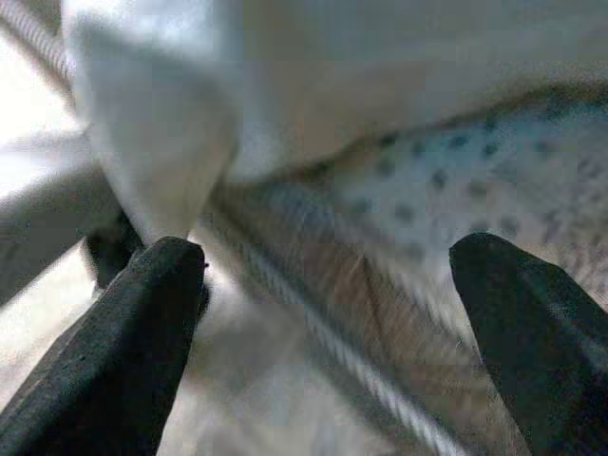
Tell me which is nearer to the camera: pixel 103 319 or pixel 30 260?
pixel 103 319

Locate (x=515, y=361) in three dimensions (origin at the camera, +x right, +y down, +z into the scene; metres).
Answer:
(0.042, 0.027, 0.076)

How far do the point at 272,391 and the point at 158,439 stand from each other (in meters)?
0.484

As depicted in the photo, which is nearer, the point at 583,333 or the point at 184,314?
the point at 583,333

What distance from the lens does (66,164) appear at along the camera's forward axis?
0.832 ft

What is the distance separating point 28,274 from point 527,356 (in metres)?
0.291

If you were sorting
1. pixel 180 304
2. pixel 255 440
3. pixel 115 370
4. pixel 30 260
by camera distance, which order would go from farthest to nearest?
pixel 255 440 → pixel 30 260 → pixel 180 304 → pixel 115 370

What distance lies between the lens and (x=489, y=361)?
0.284 ft

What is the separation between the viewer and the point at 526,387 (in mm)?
73

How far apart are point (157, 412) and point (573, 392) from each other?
0.071 meters

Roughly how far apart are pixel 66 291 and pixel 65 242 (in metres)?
0.418

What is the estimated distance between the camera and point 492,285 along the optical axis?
0.280 ft

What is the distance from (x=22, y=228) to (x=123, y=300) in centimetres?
21.4

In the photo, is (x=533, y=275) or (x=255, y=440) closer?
(x=533, y=275)

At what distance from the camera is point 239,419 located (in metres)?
0.518

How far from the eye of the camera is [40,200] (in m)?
0.236

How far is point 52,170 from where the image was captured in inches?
9.68

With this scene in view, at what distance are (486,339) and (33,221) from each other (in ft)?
0.842

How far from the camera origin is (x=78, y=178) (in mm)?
255

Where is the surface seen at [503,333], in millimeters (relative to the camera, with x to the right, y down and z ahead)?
(42, 23, 81)

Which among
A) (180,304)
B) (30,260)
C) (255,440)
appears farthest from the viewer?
(255,440)

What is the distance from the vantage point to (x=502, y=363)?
81mm

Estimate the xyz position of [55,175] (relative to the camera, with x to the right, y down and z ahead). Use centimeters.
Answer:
(-15.6, -3.1, 24.6)
